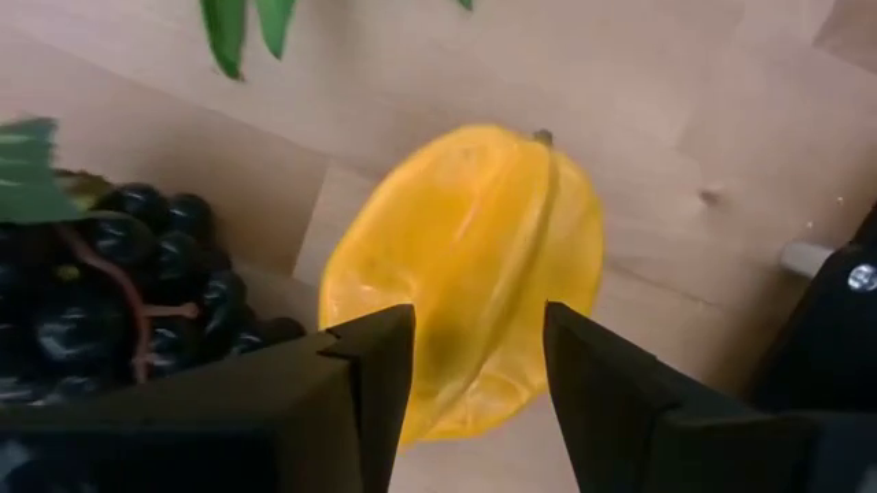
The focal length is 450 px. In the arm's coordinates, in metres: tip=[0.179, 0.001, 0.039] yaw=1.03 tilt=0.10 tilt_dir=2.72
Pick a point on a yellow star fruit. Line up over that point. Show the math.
Yellow star fruit: at (466, 260)
Where the gripper would land: (480, 320)
Offset right in the image ≈ -0.004 m
Offset up in the image ≈ 0.014 m
Image right, in the arm's axes = (cos(yaw), sin(yaw)) = (cos(1.03), sin(1.03)) = (0.515, 0.857)
Image up, in the arm's axes = (-sin(yaw), cos(yaw)) = (-0.857, 0.515)
Move = offset right * image right + offset up * image up = -0.004 * (0.515, 0.857) + 0.014 * (-0.857, 0.515) = (-0.014, 0.004) m
New position = tip + move = (0.179, 0.001) + (-0.014, 0.004) = (0.165, 0.005) m
Distance to move = sqrt((-0.014)^2 + 0.004^2) = 0.015 m
Lined up before moving (within 0.02 m)? 0.015 < 0.02, so yes
